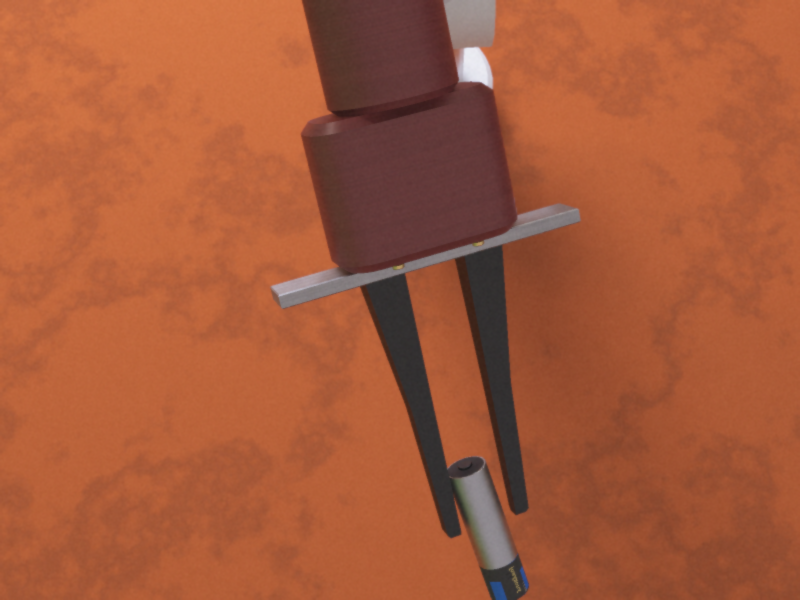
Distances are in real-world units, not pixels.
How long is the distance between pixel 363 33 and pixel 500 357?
0.147 metres

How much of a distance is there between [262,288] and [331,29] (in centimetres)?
43.0

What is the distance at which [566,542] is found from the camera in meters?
0.738

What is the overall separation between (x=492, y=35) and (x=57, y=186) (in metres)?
0.360

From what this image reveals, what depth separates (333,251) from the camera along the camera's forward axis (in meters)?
0.433

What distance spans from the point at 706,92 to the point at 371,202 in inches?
21.48

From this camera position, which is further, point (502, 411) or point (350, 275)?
point (502, 411)

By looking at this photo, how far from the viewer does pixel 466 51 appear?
2.813 ft

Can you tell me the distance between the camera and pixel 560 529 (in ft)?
2.434

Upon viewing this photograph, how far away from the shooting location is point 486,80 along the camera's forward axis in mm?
846

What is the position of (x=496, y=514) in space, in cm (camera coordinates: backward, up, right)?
(-47.3, -9.2, 4.1)

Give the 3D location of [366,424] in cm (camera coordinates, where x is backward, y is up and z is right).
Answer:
(-77.3, -8.7, -2.4)

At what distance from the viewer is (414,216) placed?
0.422 m

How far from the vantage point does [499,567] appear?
18.85 inches

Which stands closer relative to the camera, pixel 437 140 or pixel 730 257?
pixel 437 140

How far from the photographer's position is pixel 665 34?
90.4cm
